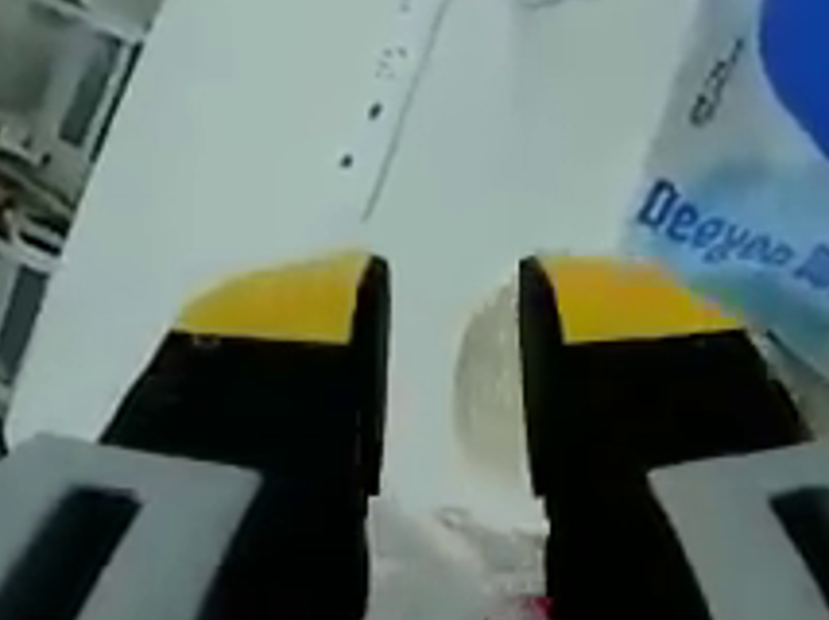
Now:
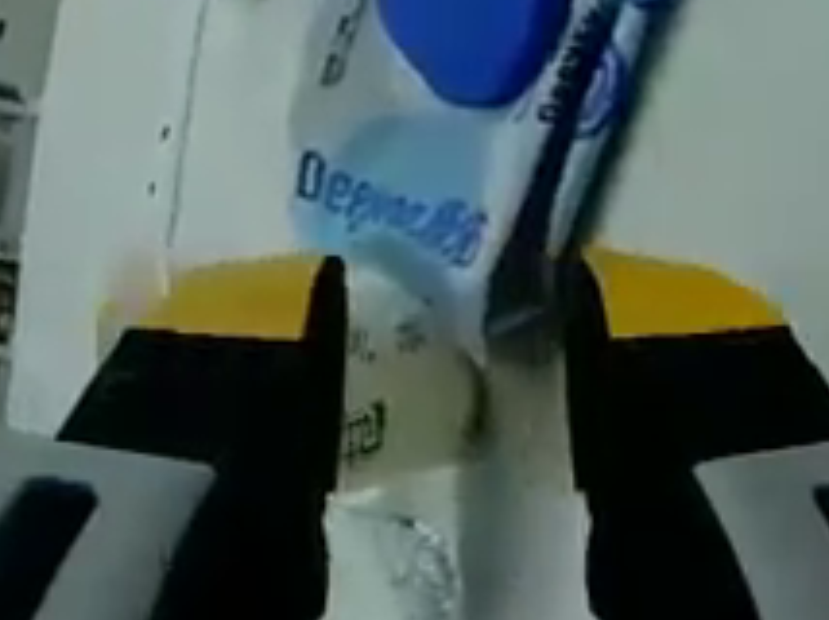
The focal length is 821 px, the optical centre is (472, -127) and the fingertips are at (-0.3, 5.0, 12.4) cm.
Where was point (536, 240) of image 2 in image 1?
out of view
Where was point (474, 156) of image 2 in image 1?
out of view
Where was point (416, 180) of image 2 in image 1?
[784, 224]
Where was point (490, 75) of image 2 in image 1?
out of view
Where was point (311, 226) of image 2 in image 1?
[653, 252]
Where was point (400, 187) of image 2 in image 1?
[763, 229]
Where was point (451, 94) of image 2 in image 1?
out of view
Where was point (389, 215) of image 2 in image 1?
[755, 252]
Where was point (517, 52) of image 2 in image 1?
out of view
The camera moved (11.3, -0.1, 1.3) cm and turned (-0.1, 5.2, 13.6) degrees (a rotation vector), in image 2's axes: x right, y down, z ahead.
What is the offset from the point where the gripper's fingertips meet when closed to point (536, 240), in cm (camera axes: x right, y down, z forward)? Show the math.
In image 1: out of view, so can't triangulate
Depth ≈ 17.7 cm
Right of the camera ≈ 1.5 cm
Down from the camera ≈ 8.5 cm
From the fingertips = (right, down, depth) - fingertips = (1.5, 8.5, 17.7) - (-0.3, 5.0, 12.4) = (1.8, 3.5, 5.3) cm
If I closed now, would that point be between the fingertips? no
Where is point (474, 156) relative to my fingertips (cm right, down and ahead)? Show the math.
In image 1: out of view, so can't triangulate
Depth ≈ 19.6 cm
Right of the camera ≈ 0.0 cm
Down from the camera ≈ 7.1 cm
From the fingertips = (right, down, depth) - fingertips = (0.0, 7.1, 19.6) - (-0.3, 5.0, 12.4) = (0.3, 2.1, 7.2) cm
If I closed now, would that point be between the fingertips? no
